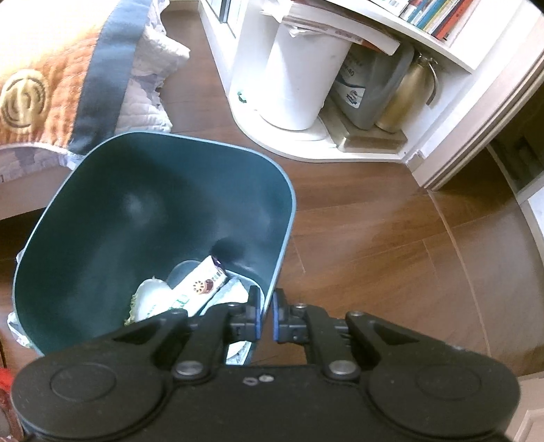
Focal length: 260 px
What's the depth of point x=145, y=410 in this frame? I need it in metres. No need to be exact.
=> About 0.03 m
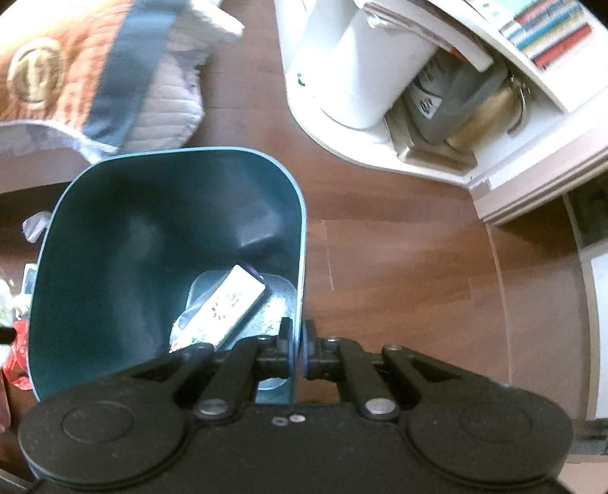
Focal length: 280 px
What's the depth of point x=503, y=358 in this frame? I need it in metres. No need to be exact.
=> About 0.57 m
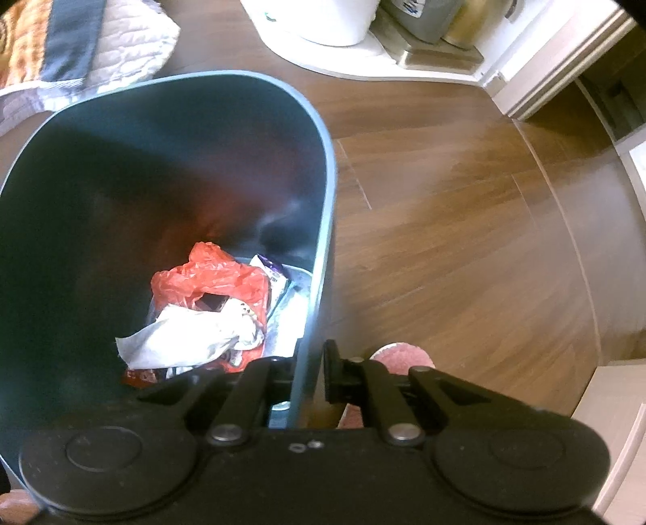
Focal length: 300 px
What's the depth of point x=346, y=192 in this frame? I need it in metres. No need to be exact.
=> About 0.43 m
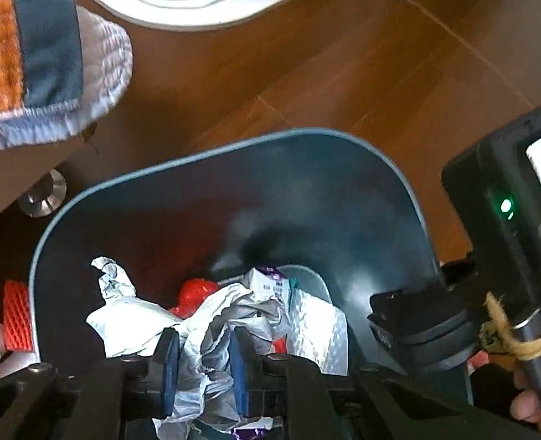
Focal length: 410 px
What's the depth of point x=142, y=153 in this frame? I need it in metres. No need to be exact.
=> About 0.56 m
